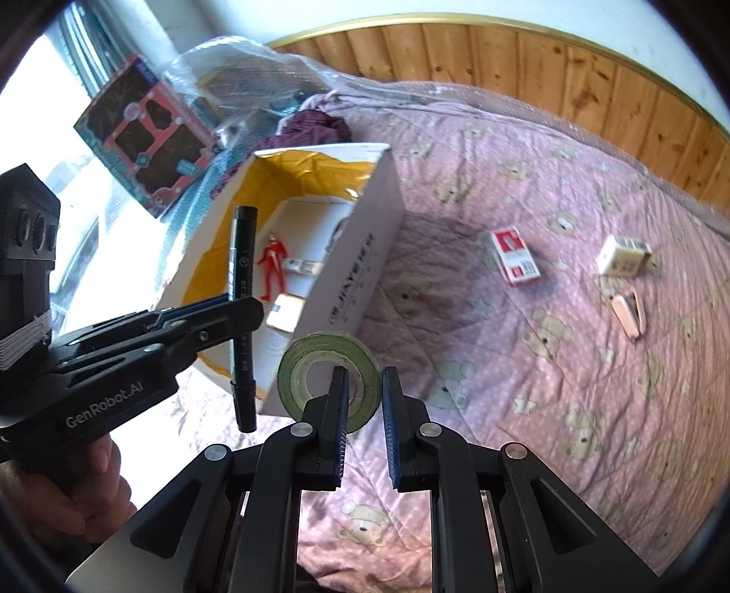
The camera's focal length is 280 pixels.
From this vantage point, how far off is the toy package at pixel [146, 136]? 518 mm
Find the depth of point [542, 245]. 317 mm
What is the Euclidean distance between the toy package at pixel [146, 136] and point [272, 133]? 392 mm
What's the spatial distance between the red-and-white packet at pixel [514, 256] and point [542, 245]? 76 mm
